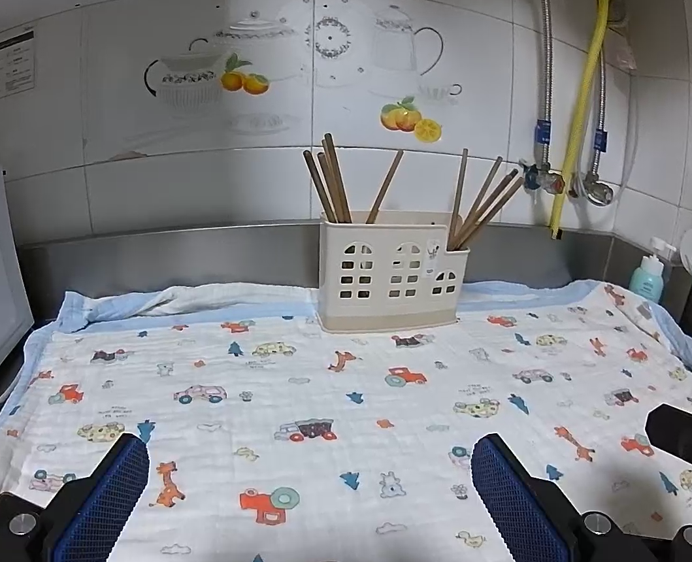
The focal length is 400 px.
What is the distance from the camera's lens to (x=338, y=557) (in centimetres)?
22.4

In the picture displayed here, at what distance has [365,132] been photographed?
1.841 ft

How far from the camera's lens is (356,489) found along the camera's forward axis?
0.28m

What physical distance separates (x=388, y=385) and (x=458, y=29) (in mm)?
536

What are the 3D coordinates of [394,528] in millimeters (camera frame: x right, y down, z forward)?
(39, 176, 249)

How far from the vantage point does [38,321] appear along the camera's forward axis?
489 mm

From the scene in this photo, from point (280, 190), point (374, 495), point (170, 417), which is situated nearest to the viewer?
point (374, 495)

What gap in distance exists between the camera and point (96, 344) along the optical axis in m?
0.44

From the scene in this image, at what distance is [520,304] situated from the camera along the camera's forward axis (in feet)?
2.05

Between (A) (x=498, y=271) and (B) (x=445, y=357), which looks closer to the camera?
(B) (x=445, y=357)

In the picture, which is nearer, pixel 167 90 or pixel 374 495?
pixel 374 495

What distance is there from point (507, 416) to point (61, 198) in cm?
64.5

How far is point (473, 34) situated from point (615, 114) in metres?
0.36

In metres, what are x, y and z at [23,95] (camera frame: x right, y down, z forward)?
(-0.453, -0.290, 0.399)

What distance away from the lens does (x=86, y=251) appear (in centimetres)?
49.1

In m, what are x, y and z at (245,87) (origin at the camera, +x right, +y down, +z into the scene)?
(-0.131, -0.268, 0.496)

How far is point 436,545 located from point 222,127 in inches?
21.13

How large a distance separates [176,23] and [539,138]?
58.3 centimetres

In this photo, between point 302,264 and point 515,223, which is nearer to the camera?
point 302,264

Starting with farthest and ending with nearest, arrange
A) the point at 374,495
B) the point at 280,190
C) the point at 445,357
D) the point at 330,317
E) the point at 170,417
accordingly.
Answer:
1. the point at 280,190
2. the point at 330,317
3. the point at 445,357
4. the point at 170,417
5. the point at 374,495

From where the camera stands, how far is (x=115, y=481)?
3.03 inches

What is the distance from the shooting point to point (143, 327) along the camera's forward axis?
48.6cm

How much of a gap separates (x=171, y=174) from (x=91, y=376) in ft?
0.97
